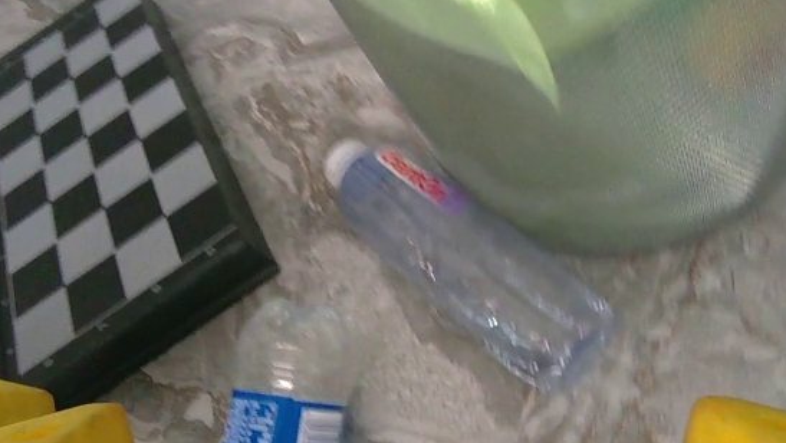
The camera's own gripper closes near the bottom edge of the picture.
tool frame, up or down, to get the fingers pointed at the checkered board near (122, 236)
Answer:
Down.
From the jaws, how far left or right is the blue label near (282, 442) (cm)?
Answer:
Left by 5.4 cm.
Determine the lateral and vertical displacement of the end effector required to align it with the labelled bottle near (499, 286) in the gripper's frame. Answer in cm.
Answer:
Right by 4.3 cm / down by 6.7 cm.
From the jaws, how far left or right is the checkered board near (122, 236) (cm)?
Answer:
Left by 18.1 cm.
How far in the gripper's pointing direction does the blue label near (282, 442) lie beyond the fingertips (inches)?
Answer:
Around 4.4 in.
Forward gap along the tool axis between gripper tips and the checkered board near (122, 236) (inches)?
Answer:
Around 9.9 in.
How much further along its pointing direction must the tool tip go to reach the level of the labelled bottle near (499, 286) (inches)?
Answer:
Around 5.9 in.
